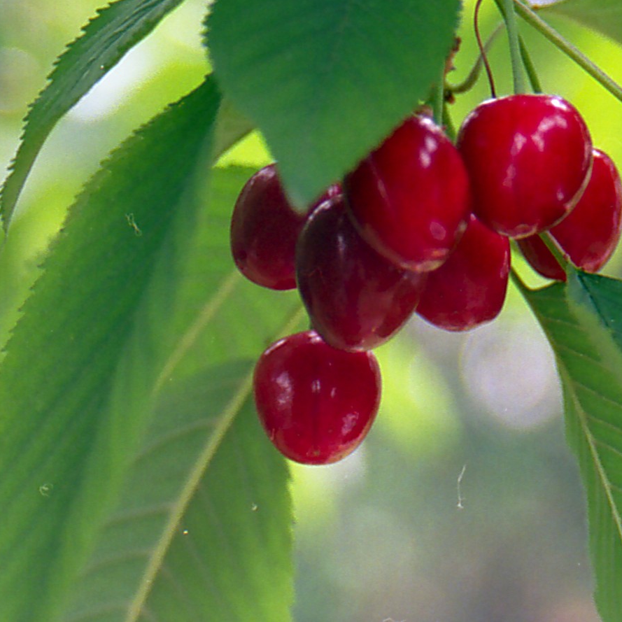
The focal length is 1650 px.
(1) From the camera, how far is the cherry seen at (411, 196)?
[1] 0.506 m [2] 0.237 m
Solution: 2
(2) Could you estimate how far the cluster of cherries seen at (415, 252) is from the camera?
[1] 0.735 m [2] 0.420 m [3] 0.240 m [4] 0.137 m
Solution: 3
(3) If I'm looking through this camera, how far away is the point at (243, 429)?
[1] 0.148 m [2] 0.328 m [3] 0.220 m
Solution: 2
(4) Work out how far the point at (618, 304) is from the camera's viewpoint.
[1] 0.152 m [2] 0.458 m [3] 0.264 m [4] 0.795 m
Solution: 3
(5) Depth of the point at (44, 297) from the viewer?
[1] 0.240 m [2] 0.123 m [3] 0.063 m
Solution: 1
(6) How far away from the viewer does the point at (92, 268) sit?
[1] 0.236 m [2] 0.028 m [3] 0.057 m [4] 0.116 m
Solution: 1
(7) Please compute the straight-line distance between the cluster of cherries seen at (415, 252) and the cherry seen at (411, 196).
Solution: 0.009 m
